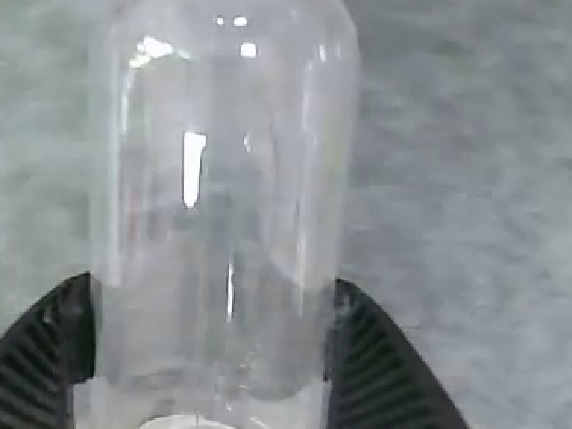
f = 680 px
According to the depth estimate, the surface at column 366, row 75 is 22.1 centimetres from the camera.
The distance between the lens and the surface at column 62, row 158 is 21.8 centimetres.
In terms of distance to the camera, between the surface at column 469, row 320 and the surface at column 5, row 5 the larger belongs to the surface at column 469, row 320.
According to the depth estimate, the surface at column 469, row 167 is 23.2 centimetres from the camera.
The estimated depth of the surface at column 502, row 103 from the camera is 22.8 centimetres.
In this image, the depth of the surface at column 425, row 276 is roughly 23.8 centimetres.
